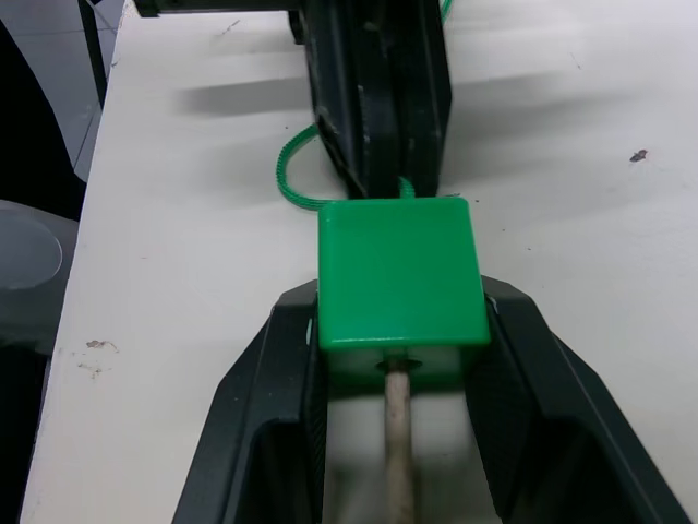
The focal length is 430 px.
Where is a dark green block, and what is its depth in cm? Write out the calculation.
Position in the image: (400, 274)
Edges: (318, 295), (480, 290)
Size in pixels = √((480 − 318)² + (295 − 290)²) = 162 px
True size ≈ 2.8 cm
Distance from the camera = focal length × true size ÷ size in pixels = 430 × 2.8 ÷ 162 = 7.4 cm
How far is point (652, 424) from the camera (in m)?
0.086
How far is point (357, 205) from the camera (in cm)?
8.3
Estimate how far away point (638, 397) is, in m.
0.088
